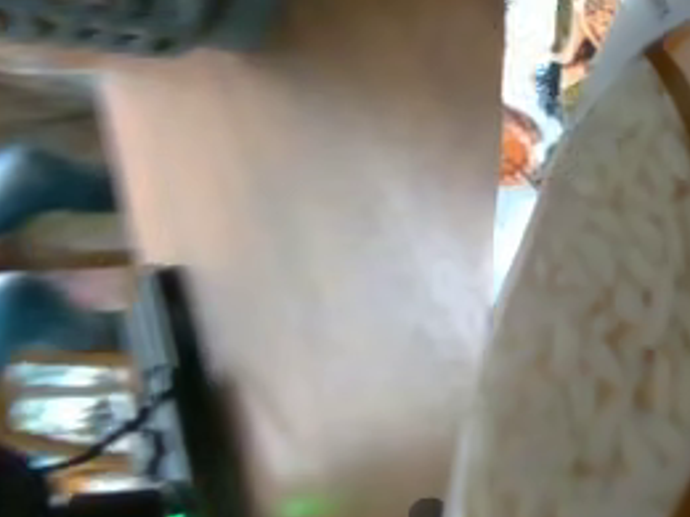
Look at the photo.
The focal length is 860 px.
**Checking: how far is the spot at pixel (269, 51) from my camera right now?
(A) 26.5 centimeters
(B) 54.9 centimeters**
(B)

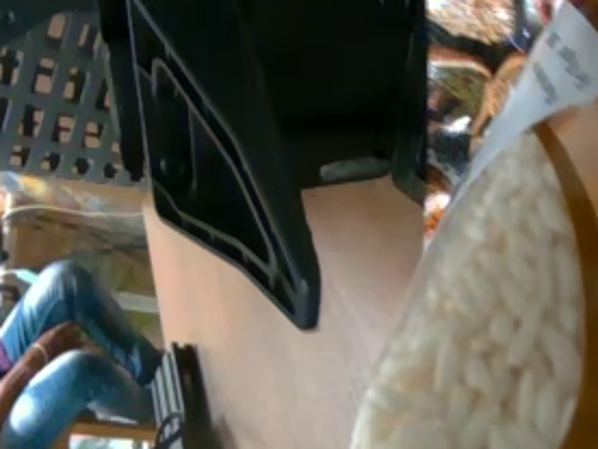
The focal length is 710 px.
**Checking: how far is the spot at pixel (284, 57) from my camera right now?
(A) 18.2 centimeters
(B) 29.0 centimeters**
(A)

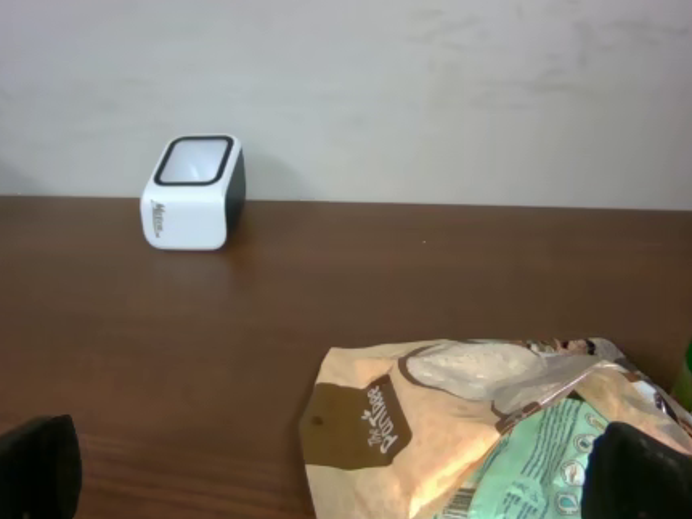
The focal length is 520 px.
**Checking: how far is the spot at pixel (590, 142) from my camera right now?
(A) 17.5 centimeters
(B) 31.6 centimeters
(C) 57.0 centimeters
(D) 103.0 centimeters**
(C)

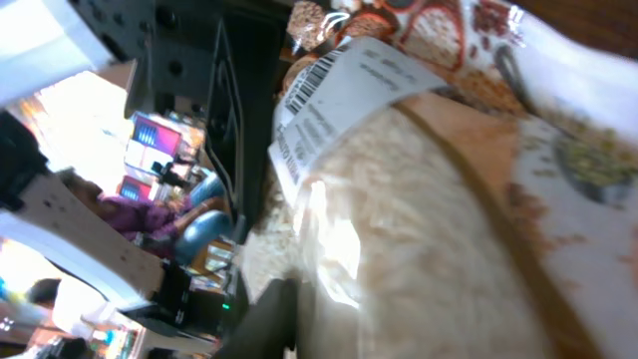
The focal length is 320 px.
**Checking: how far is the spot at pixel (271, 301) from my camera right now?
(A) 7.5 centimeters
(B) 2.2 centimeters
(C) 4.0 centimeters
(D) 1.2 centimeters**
(A)

